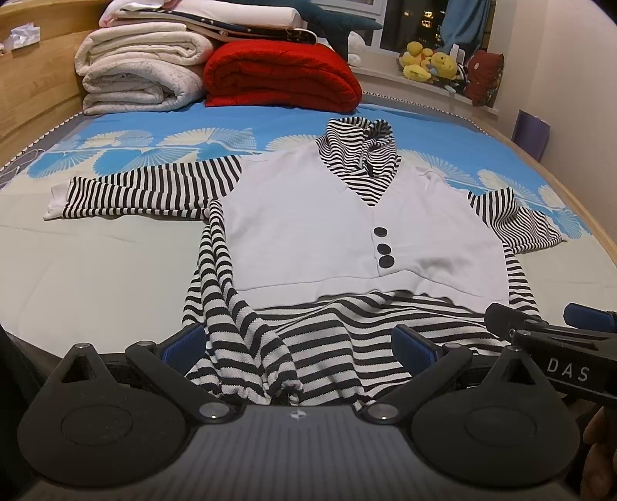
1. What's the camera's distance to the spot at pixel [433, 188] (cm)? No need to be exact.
56 centimetres
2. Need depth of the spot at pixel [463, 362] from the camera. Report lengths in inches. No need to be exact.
3 inches
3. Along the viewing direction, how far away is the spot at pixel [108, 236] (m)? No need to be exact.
0.37 metres
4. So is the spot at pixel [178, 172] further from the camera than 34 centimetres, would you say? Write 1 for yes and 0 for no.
1
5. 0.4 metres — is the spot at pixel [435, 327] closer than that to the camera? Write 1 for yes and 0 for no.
1
